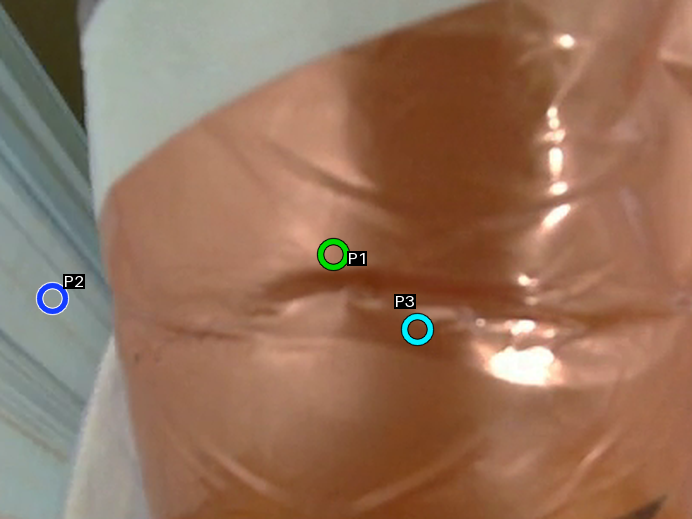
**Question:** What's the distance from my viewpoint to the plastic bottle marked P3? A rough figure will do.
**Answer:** 5 cm

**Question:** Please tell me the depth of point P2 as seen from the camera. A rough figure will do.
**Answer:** 48 cm

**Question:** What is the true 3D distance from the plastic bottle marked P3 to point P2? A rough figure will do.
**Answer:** 48 cm

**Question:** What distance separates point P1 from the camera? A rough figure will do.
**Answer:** 5 cm

